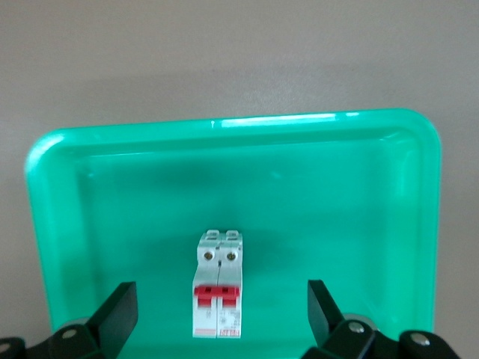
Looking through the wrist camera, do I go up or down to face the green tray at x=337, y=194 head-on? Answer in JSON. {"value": "up"}
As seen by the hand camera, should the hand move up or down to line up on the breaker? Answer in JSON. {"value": "down"}
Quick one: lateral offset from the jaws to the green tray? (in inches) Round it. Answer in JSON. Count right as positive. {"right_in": 4}
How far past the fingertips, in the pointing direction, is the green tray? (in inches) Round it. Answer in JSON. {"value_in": 4}
